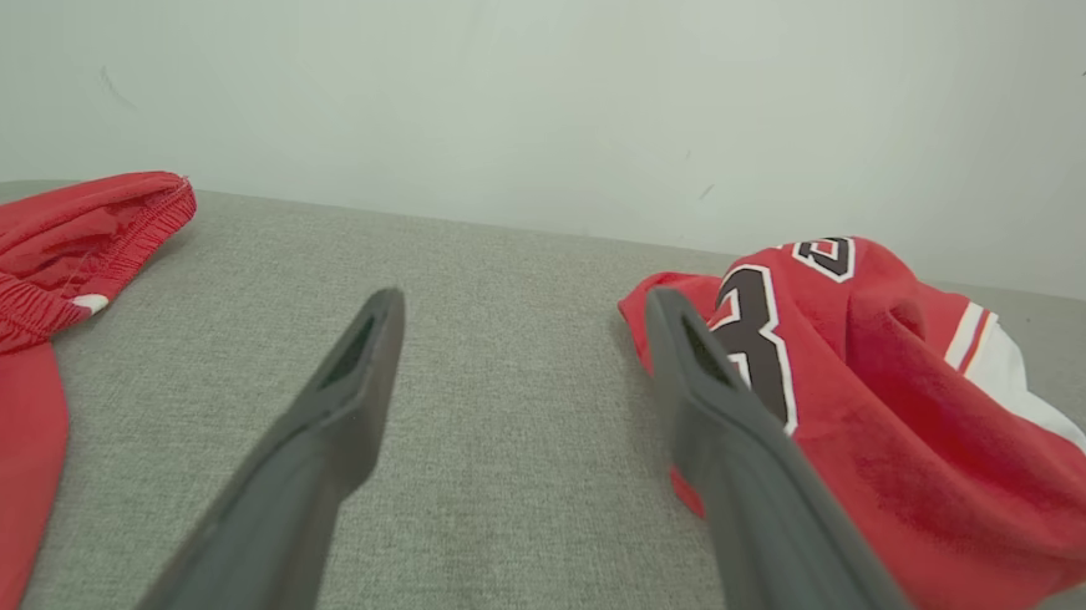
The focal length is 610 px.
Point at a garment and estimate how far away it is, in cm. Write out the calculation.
Pixel: (968, 479)
Edges: (735, 263), (1085, 580)
Size in pixels = sqrt((1085 - 735)**2 + (580 - 263)**2) = 472 px
Actual size ~ 15.6 cm
Depth = focal length * actual size / size in pixels = 610 * 15.6 / 472 = 20.2 cm
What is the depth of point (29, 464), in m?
0.19
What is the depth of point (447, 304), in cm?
31.9
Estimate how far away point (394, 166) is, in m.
0.58
